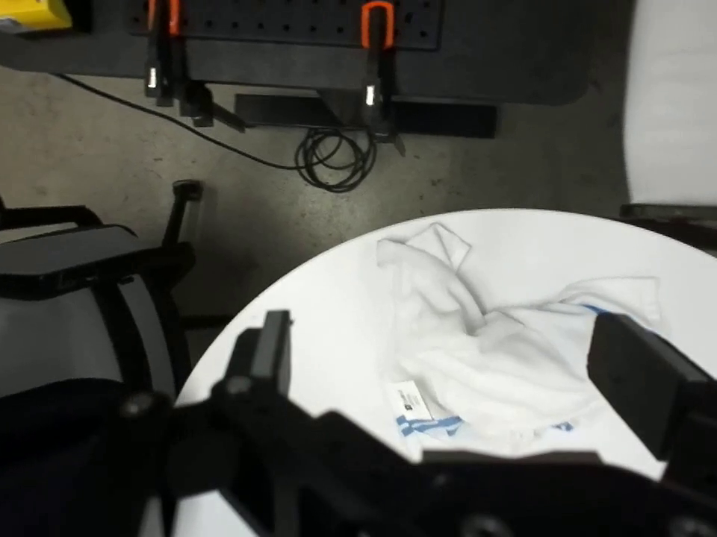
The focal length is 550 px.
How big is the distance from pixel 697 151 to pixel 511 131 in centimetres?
62.6

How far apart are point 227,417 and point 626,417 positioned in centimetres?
10.4

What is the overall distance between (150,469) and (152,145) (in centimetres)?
156.8

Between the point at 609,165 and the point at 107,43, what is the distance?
3.852 ft

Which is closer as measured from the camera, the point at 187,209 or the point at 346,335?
the point at 346,335

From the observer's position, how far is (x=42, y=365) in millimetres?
693

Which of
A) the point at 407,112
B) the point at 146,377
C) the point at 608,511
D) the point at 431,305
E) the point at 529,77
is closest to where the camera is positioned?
the point at 608,511

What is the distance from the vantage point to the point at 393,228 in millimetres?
641

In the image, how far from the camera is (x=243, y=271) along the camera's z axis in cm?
153.4

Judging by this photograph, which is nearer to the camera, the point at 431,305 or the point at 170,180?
the point at 431,305

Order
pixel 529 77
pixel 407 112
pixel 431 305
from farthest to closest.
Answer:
pixel 407 112, pixel 431 305, pixel 529 77

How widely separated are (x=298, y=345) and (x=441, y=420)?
0.19 m

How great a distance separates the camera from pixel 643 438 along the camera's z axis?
5.49 inches

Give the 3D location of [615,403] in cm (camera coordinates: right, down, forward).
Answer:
(6.9, 3.7, 15.2)

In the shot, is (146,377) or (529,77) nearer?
(529,77)

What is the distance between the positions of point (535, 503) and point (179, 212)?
1.45 m

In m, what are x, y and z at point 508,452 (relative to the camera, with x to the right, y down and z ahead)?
(0.172, 0.212, 0.640)

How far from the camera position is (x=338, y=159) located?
1459 millimetres

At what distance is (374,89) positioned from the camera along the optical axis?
0.50 meters

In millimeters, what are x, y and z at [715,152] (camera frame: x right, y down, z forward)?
(496, -162, 787)

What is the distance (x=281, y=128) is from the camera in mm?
1474

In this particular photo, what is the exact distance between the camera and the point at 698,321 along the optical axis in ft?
1.97

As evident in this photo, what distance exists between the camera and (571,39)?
0.50m
